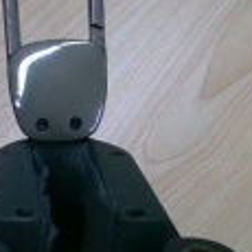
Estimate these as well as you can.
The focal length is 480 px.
Tell me the distance from the viewpoint to the spot at (25,38). Answer: 24.1 centimetres
The spot at (20,134) — depth? Answer: 22.1 centimetres
Depth estimate for the spot at (182,29), please. Answer: 25.6 centimetres
From where this photo was taken, how far away is the spot at (163,53)? Answer: 25.0 centimetres
Give the depth of the spot at (220,134) relative to the camera. Answer: 23.8 centimetres
Guess how far the spot at (189,7) is from the lens. Answer: 26.2 centimetres
What's the distance to the spot at (119,47) from the camera position? Answer: 24.7 centimetres
What's the straight distance from the spot at (119,47) over to the spot at (25,38)? Answer: 4.8 centimetres
